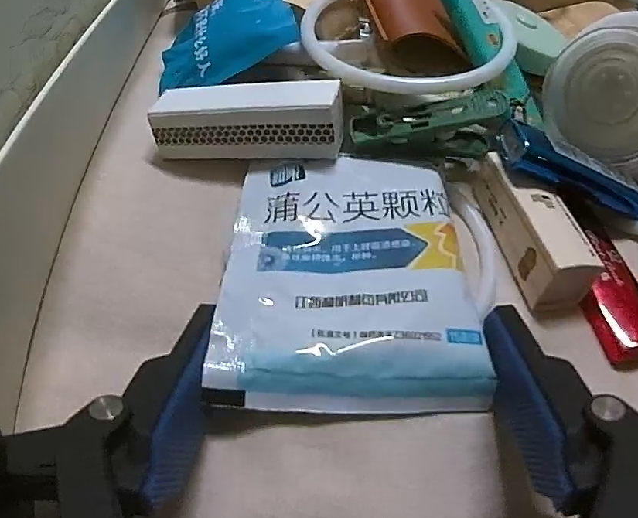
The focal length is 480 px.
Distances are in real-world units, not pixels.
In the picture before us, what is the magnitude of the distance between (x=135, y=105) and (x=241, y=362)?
125 millimetres

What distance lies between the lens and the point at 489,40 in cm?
15.1

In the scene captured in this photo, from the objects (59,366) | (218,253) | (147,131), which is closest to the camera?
(59,366)

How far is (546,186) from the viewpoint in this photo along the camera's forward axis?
140 mm

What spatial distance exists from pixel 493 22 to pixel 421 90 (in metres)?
0.05

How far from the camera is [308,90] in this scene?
14.2cm

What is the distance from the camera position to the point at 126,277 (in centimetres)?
12.6

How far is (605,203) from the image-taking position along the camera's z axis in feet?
0.47

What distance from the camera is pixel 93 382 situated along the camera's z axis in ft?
0.35

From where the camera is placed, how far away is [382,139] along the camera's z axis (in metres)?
0.15

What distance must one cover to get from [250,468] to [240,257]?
0.06 metres

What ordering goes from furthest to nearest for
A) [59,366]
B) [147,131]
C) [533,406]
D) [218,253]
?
[147,131], [218,253], [59,366], [533,406]

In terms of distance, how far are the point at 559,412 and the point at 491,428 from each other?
32mm

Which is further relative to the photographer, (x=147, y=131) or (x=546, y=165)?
(x=147, y=131)

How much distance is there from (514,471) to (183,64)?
6.86 inches

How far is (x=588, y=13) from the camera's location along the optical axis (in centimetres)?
20.3

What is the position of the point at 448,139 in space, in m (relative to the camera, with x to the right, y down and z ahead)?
(0.042, -0.038, 0.146)

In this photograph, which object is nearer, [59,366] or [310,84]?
[59,366]

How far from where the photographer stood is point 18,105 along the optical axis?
9.3cm

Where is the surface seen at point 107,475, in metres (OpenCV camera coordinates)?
(-0.033, 0.035, 0.064)

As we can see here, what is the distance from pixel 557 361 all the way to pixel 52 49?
0.15 meters

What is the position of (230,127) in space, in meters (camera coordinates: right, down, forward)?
(-0.028, -0.041, 0.145)

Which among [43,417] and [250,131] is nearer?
[43,417]
